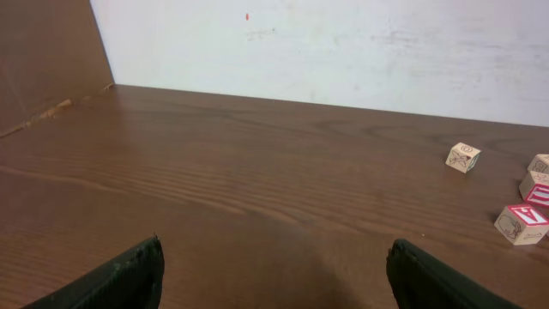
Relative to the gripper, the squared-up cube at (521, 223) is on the right.
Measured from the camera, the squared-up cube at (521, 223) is 284 millimeters away.
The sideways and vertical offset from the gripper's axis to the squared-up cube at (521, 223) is 253 millimeters right and 116 millimeters down.
